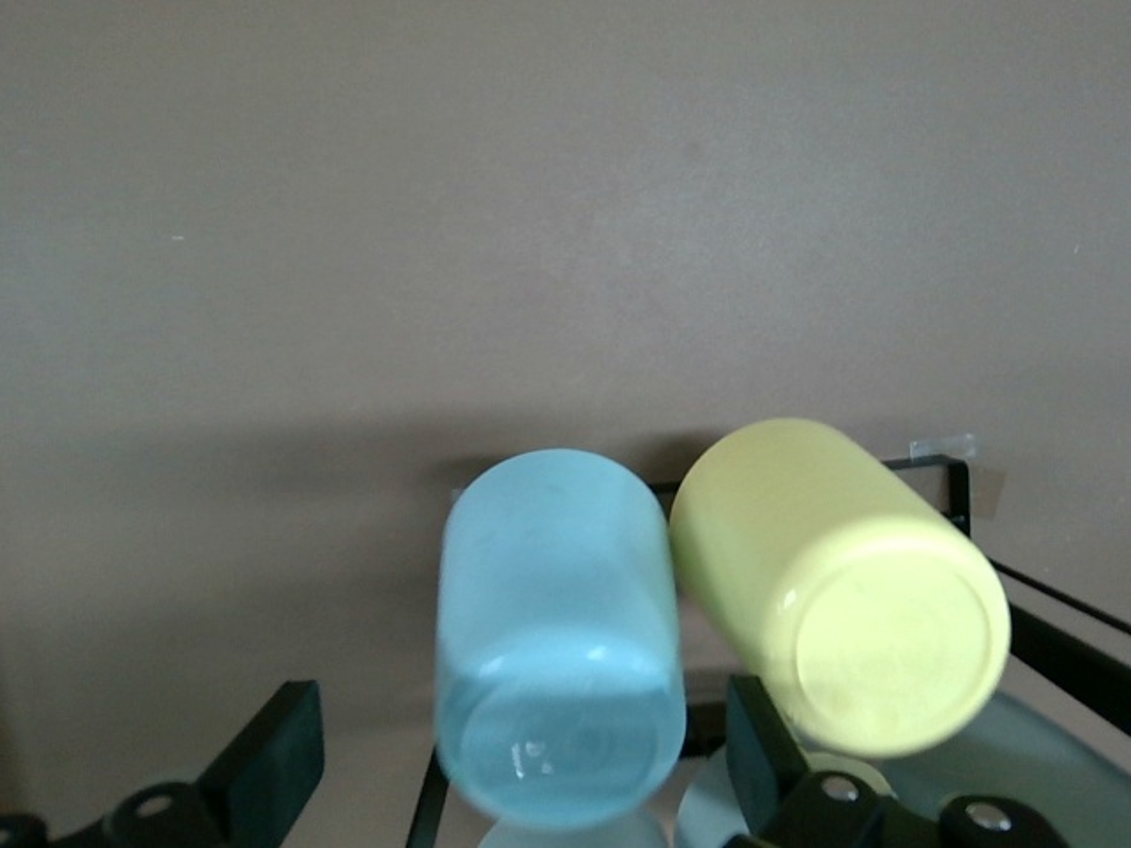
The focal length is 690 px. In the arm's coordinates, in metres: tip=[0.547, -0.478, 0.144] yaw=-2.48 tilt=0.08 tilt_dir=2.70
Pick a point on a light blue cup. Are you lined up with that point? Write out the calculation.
Light blue cup: pixel (561, 661)
Going straight down, the gripper lands at: (528, 690)
Error right in the picture ≈ 0.008 m
Error up in the picture ≈ 0.010 m
Picture right, in the arm's axes = (cos(yaw), sin(yaw)) = (cos(-2.48), sin(-2.48)) = (-0.789, -0.614)
Picture up, in the arm's axes = (-sin(yaw), cos(yaw)) = (0.614, -0.789)
Move = error right × picture right + error up × picture up = 0.008 × (-0.789, -0.614) + 0.010 × (0.614, -0.789) = (0.000, -0.013) m
Goal = tip + move = (0.547, -0.478) + (0.000, -0.013) = (0.547, -0.491) m
Distance to move = √(0.000² + (-0.013)²) = 0.013 m
Lined up (within 0.02 m)? 0.013 < 0.02, so yes
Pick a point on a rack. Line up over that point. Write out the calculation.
Rack: pixel (948, 470)
Going straight down, the gripper lands at: (528, 690)
Error right in the picture ≈ 0.190 m
Error up in the picture ≈ 0.014 m
Picture right, in the arm's axes = (cos(yaw), sin(yaw)) = (cos(-2.48), sin(-2.48)) = (-0.789, -0.614)
Picture up, in the arm's axes = (-sin(yaw), cos(yaw)) = (0.614, -0.789)
Move = error right × picture right + error up × picture up = 0.190 × (-0.789, -0.614) + 0.014 × (0.614, -0.789) = (-0.141, -0.128) m
Goal = tip + move = (0.547, -0.478) + (-0.141, -0.128) = (0.406, -0.606) m
Distance to move = √((-0.141)² + (-0.128)²) = 0.190 m
Lined up before moving (within 0.02 m)? 0.190 ≥ 0.02, so no
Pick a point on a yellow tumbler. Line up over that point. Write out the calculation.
Yellow tumbler: pixel (847, 590)
Going straight down, the gripper lands at: (528, 690)
Error right in the picture ≈ 0.074 m
Error up in the picture ≈ 0.025 m
Picture right, in the arm's axes = (cos(yaw), sin(yaw)) = (cos(-2.48), sin(-2.48)) = (-0.789, -0.614)
Picture up, in the arm's axes = (-sin(yaw), cos(yaw)) = (0.614, -0.789)
Move = error right × picture right + error up × picture up = 0.074 × (-0.789, -0.614) + 0.025 × (0.614, -0.789) = (-0.043, -0.065) m
Goal = tip + move = (0.547, -0.478) + (-0.043, -0.065) = (0.504, -0.543) m
Distance to move = √((-0.043)² + (-0.065)²) = 0.078 m
Lined up before moving (within 0.02 m)? 0.078 ≥ 0.02, so no
